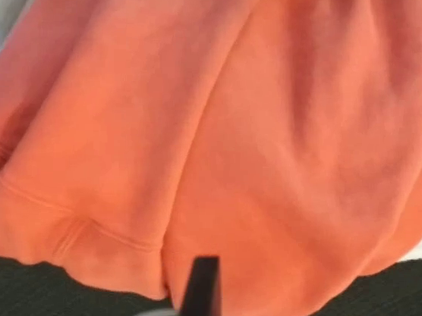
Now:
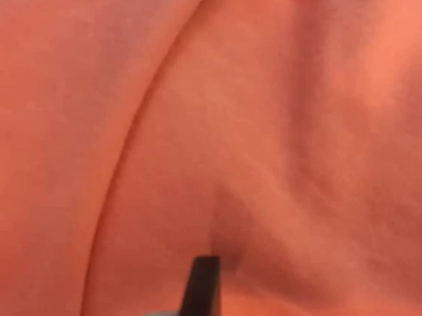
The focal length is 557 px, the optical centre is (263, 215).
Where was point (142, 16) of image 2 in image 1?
[204, 45]
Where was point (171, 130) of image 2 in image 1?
[225, 119]
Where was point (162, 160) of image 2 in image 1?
[220, 137]
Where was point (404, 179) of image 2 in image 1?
[358, 156]
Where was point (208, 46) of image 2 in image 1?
[244, 67]
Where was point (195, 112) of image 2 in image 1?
[239, 108]
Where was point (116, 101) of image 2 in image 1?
[193, 99]
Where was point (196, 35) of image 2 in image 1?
[236, 58]
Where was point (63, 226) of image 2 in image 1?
[160, 173]
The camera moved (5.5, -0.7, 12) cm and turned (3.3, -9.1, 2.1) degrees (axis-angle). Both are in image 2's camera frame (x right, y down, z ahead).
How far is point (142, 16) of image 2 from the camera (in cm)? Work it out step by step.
Match in image 1: (204, 45)
Lens distortion: small
Corrected for the turn = (204, 45) rotated by (-3.3, 9.1, -2.1) degrees = (287, 81)
Parallax in x = 287 - 142 = 145 px
Pixels from centre = 287 - 263 = 24 px
Depth = (focal length * move right - pixels from centre * move ahead) / parallax = (557 * 5.5 - 24 * 12) / 145 = (3063.5 - 288) / 145 = 2775.5 / 145 = 19.1 cm
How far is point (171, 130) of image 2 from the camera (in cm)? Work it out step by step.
Match in image 1: (225, 119)
Lens distortion: small
Corrected for the turn = (225, 119) rotated by (-3.3, 9.1, -2.1) degrees = (311, 152)
Parallax in x = 311 - 171 = 140 px
Pixels from centre = 311 - 263 = 48 px
Depth = (focal length * move right - pixels from centre * move ahead) / parallax = (557 * 5.5 - 48 * 12) / 140 = (3063.5 - 576) / 140 = 2487.5 / 140 = 17.8 cm
